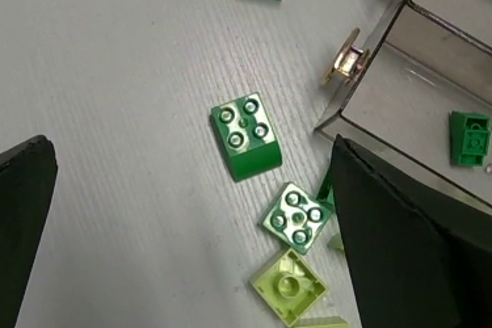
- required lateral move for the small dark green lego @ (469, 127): right
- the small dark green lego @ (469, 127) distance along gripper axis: 10.6 cm
